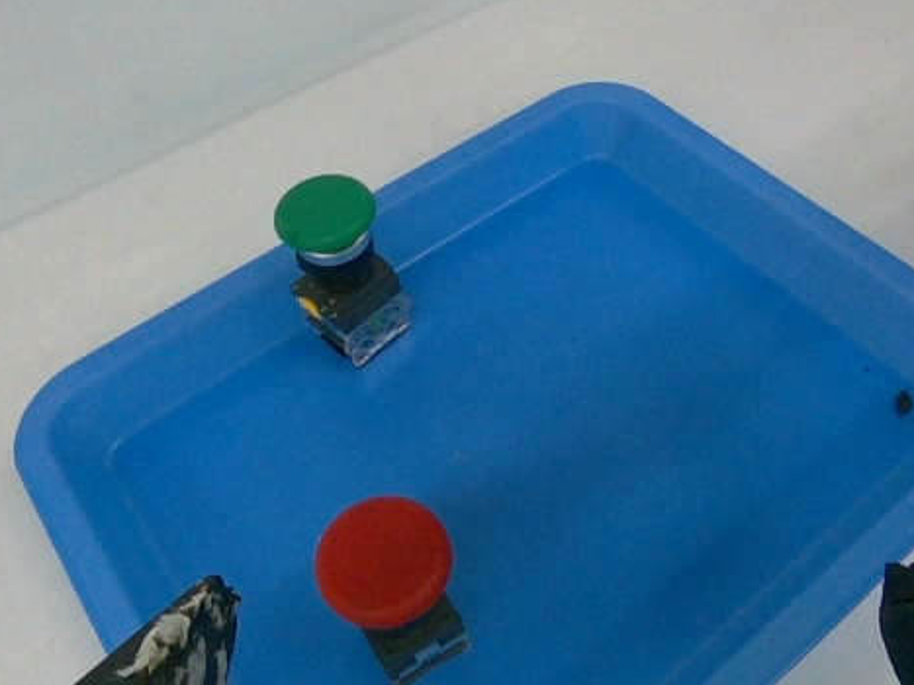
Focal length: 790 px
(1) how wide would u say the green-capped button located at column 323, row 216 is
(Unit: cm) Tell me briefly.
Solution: Looks like 3.6 cm.
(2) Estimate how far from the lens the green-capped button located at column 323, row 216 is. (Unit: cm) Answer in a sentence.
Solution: I'd estimate 28.6 cm.
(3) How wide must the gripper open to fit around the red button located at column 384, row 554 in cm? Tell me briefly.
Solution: Something like 3.7 cm.
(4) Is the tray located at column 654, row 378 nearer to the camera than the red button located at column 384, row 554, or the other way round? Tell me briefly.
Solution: The red button, it seems.
